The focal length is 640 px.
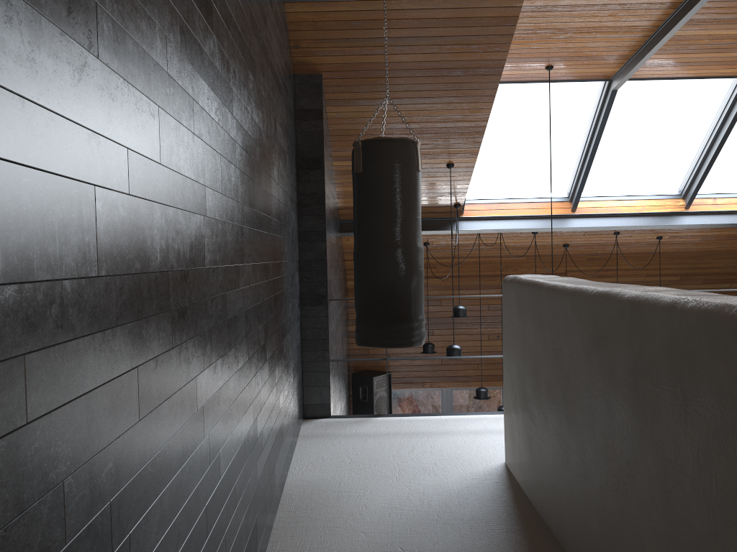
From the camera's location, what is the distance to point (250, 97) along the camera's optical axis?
2.59 m

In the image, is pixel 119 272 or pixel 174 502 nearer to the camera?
pixel 119 272

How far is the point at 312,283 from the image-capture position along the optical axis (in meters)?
4.89

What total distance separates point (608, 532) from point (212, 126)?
180cm

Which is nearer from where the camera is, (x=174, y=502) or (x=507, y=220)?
(x=174, y=502)

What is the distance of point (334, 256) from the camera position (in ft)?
19.5

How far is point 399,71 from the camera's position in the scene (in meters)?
4.84

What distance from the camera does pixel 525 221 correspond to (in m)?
7.34

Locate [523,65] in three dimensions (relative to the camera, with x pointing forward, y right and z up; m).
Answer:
(5.74, 1.40, 1.88)

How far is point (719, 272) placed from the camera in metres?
9.26

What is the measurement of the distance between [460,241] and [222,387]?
637 cm

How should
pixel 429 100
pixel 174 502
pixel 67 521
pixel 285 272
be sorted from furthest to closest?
pixel 429 100 > pixel 285 272 > pixel 174 502 > pixel 67 521

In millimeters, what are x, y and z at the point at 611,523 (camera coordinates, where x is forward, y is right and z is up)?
(2071, 788, -809)

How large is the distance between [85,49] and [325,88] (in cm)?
422

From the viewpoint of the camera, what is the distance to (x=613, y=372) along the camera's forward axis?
2009mm

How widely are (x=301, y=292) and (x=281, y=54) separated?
1.80 metres

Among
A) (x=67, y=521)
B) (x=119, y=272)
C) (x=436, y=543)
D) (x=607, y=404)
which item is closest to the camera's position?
(x=67, y=521)

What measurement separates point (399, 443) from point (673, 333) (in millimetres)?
2813

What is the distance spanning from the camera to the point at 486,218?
7356 millimetres

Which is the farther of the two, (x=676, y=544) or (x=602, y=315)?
(x=602, y=315)

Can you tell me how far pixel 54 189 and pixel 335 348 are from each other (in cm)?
504

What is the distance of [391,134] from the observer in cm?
566

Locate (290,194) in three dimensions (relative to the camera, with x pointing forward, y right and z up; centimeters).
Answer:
(425, -52, 54)
